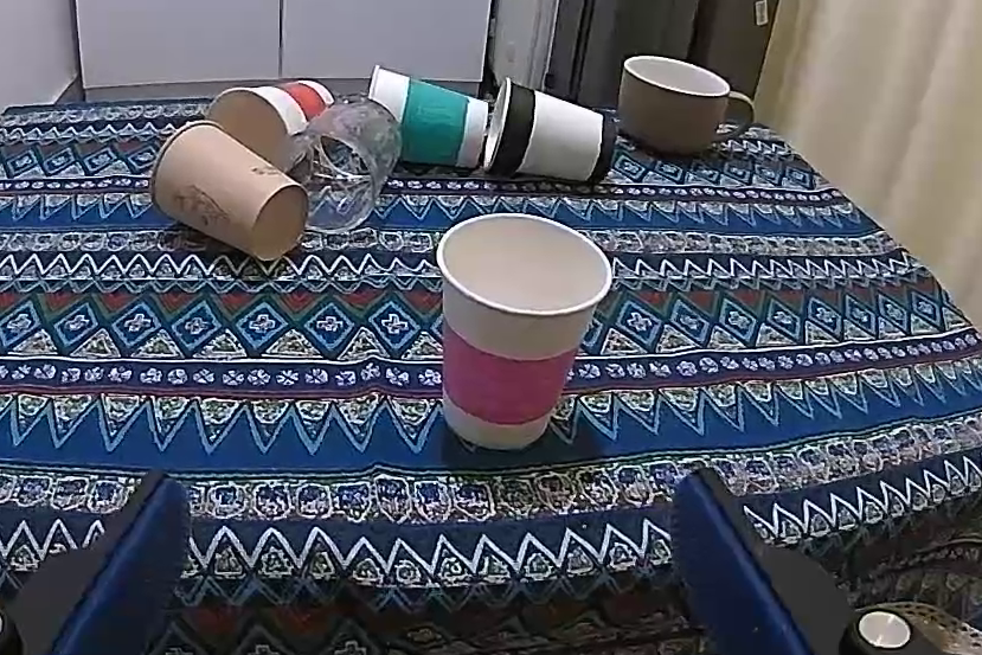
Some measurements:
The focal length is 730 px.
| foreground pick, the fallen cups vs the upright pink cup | the upright pink cup |
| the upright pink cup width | 6.0cm |
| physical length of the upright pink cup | 10.8cm |
